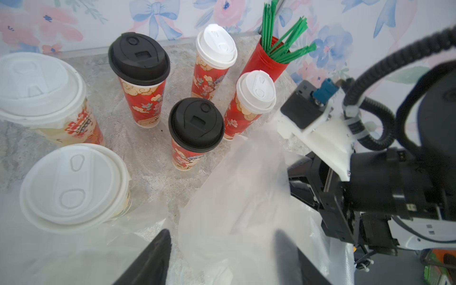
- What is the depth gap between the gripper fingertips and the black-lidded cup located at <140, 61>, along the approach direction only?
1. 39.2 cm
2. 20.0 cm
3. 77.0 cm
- 2
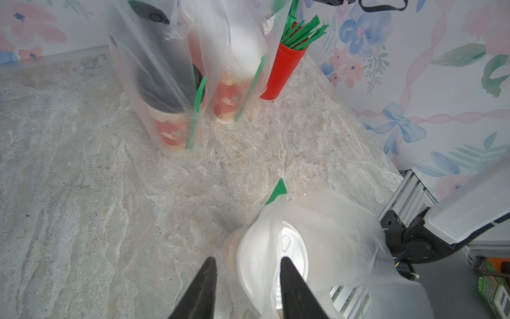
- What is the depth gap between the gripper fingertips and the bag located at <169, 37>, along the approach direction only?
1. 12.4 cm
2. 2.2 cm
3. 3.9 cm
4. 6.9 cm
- 1
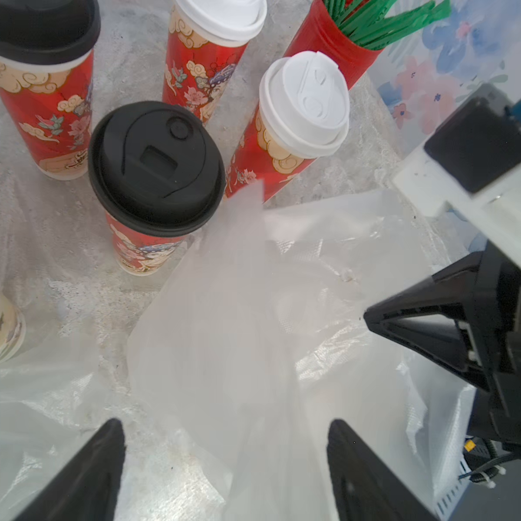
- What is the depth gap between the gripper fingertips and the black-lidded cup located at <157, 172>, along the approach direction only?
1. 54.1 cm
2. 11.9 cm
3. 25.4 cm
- 2
